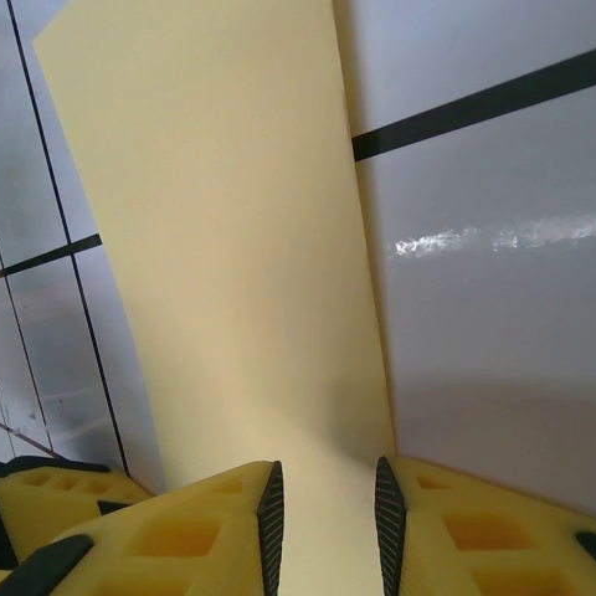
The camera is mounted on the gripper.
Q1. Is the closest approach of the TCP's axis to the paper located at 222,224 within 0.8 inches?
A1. no

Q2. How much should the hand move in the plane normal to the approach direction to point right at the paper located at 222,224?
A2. 1.0 inches to the left, 1.5 inches up

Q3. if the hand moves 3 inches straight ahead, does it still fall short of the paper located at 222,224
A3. no

